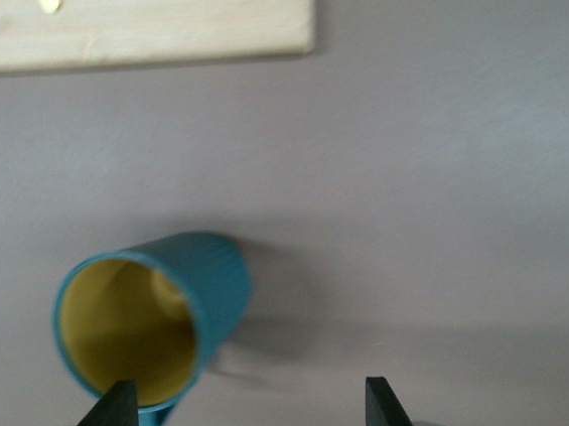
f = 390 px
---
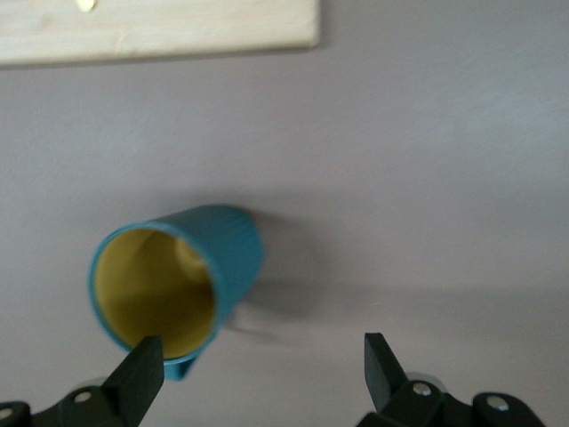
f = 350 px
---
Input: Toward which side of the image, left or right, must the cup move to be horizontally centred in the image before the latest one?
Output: right
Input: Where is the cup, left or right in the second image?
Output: left
